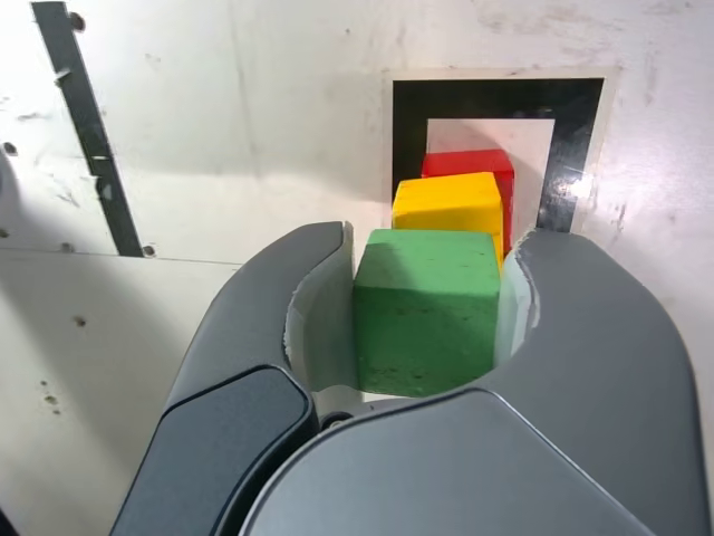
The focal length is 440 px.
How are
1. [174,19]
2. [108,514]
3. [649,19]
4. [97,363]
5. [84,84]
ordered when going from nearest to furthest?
1. [649,19]
2. [174,19]
3. [84,84]
4. [97,363]
5. [108,514]

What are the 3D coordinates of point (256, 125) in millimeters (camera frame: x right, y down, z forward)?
(-53, -78, 237)

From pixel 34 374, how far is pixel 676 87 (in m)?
0.50

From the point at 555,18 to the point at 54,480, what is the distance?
60.8 cm

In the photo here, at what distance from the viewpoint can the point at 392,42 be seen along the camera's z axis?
0.21 meters

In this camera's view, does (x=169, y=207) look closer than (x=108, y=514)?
Yes

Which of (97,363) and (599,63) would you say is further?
(97,363)

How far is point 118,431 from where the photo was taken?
405 mm

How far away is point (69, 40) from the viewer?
0.23 m

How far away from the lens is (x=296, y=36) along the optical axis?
21.2 centimetres

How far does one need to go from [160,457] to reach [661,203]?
0.25m

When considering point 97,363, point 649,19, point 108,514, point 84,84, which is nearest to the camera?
point 649,19

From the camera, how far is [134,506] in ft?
0.19

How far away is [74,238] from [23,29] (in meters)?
0.13

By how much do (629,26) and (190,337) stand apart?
321 millimetres

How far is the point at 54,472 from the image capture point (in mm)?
463

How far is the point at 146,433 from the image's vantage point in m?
0.40

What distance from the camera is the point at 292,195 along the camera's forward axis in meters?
0.25

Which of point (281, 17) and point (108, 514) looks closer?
point (281, 17)

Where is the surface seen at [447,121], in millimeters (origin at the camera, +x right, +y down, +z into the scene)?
(47, -74, 219)

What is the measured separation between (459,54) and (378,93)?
0.04 meters

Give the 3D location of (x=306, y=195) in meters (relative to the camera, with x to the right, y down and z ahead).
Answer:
(-0.028, -0.042, 0.253)

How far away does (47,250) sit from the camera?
0.31 metres
